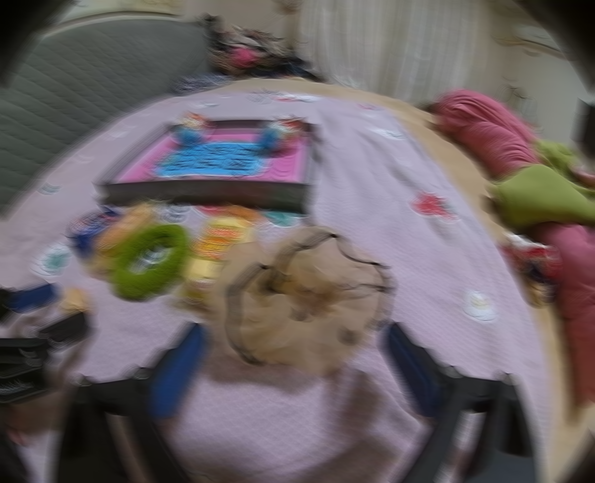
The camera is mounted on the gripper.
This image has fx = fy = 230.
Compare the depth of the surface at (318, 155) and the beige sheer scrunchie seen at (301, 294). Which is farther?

surface at (318, 155)

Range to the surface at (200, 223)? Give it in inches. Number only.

9

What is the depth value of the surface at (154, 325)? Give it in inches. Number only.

5

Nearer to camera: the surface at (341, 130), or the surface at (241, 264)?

surface at (241, 264)

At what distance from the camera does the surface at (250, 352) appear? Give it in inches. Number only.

4

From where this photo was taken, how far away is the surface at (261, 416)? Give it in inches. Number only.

4

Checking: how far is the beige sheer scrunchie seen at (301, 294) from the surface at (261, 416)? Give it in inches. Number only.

3

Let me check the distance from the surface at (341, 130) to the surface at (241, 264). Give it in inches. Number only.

17

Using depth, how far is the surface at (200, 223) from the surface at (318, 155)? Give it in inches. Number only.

8

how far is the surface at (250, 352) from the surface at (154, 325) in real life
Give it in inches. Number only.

3

